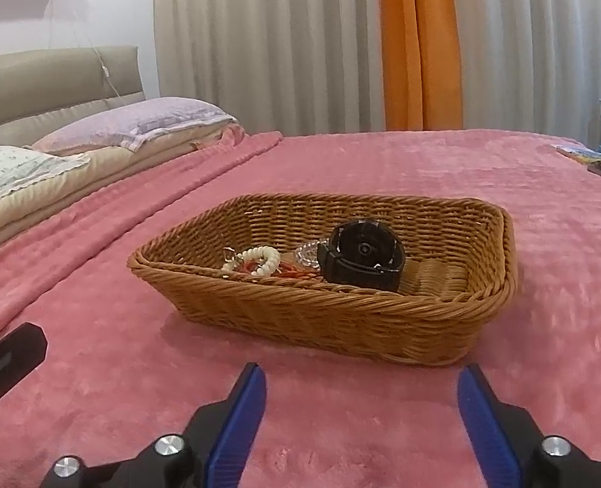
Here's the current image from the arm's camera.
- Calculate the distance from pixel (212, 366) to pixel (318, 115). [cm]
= 194
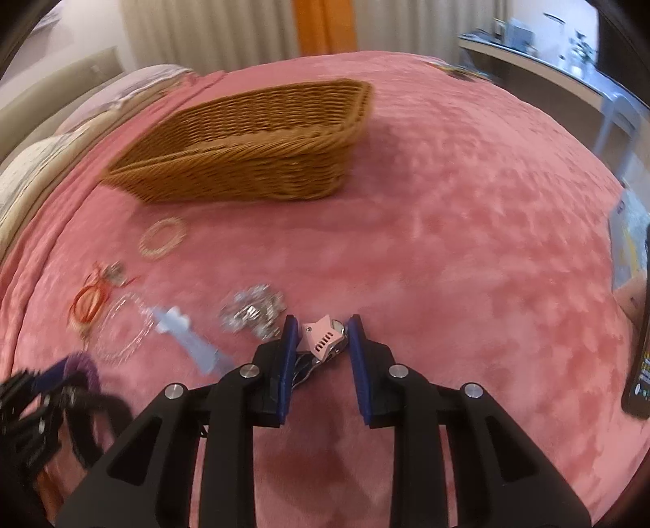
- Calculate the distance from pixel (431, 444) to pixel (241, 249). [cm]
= 16
